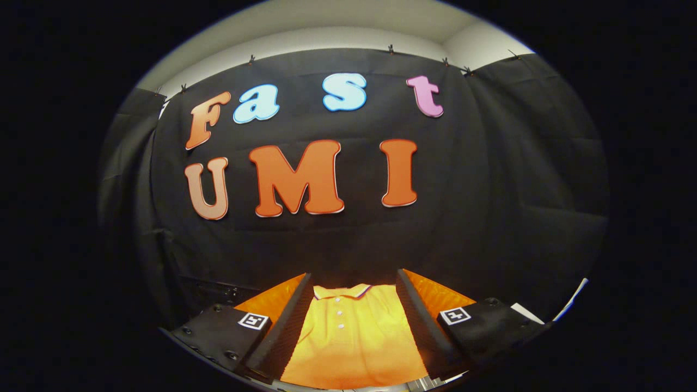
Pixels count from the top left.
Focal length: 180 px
what is distance between the point at <451, 165> and the point at <477, 182>
In m, please. 0.177
In three-dimensional space, how far apart are the point at <306, 228> and the point at <462, 159>, in m? 0.796
What is the depth value of the point at <477, 182>, in m? 0.726
distance from camera to the point at <245, 203>, in m? 0.671
In three-dimensional space, how far apart are the point at <245, 203> and the point at <405, 188>, in m? 0.693
Less than 1.1 m from the camera: is that where the point at <462, 159> is? Yes.
please estimate depth for the point at <451, 165>
In m, please. 0.724
How far is the point at <306, 228> from where the picture was taken, in m? 0.722
